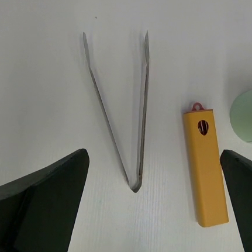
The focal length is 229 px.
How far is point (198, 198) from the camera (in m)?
0.393
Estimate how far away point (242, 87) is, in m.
0.453
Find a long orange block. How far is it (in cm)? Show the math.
Position in the image: (205, 171)
Edge pixels: (195, 103), (213, 225)
Span in the image = √((213 − 195)² + (225 − 103)²) = 123 px
Physical span ≈ 21.5 cm
Depth = focal length × physical span / span in the image = 229 × 21.5 / 123 = 40.0 cm
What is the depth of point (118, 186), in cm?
38.2
